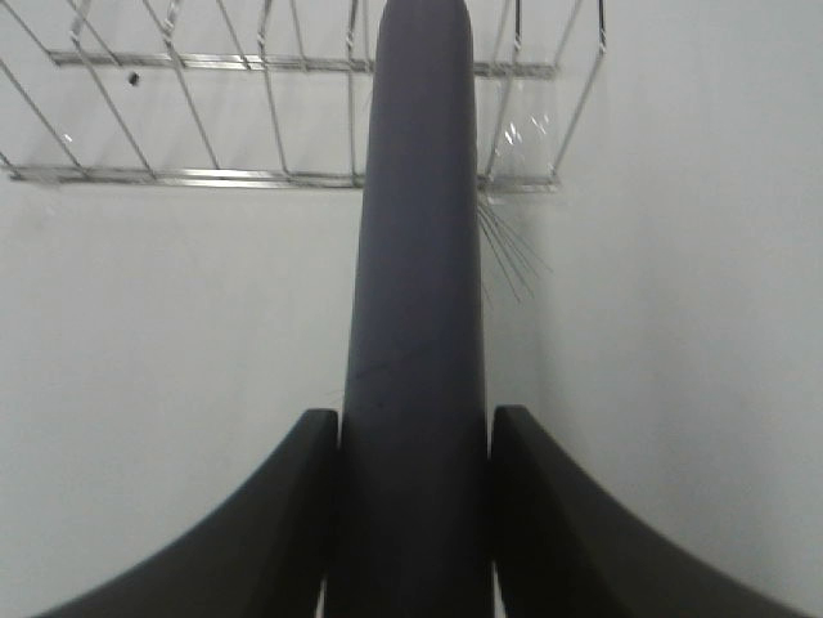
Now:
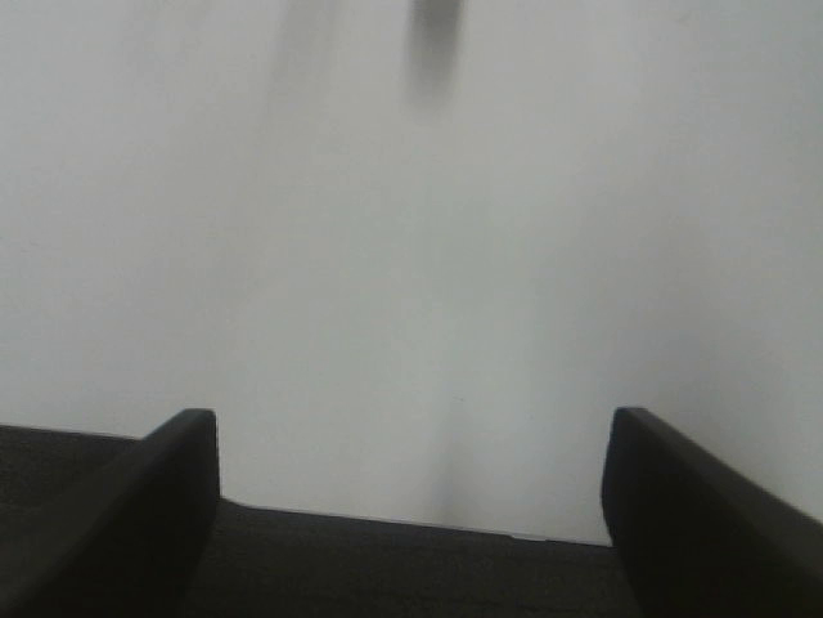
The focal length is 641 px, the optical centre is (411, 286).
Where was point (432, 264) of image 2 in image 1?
out of view
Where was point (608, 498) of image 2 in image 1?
on the gripper
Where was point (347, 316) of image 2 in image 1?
out of view
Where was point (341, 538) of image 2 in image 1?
out of view
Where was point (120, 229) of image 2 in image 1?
out of view
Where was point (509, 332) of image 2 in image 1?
out of view
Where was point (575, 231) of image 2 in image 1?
out of view
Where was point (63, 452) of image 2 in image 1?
out of view
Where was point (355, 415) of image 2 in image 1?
out of view
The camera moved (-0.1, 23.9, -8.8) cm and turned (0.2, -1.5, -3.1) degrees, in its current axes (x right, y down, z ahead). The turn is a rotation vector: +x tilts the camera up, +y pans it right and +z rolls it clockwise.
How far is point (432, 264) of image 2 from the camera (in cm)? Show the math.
In image 1: out of view, so can't triangulate
Depth by eye ≈ 33.7 cm
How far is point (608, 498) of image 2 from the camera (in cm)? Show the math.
In image 1: it moves with the camera, so can't triangulate
Depth by eye ≈ 12.1 cm
